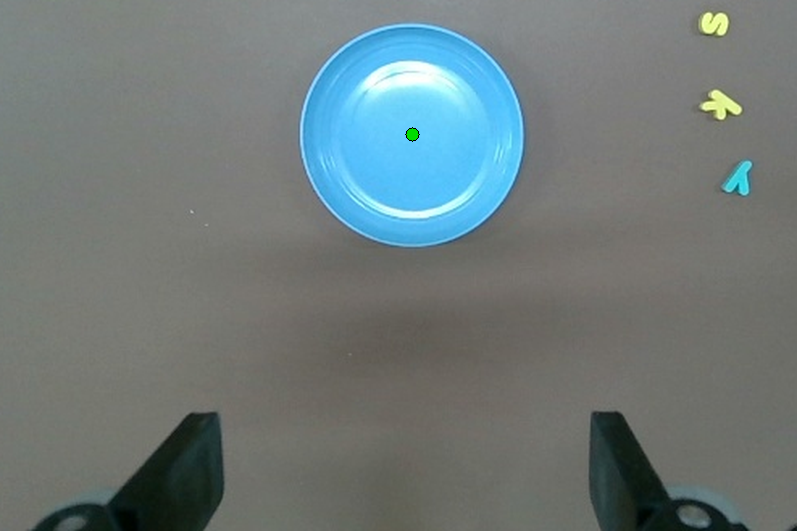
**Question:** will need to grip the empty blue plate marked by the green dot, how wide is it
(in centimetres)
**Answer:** 19.9

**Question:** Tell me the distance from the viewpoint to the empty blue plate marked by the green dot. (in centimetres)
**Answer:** 57.1

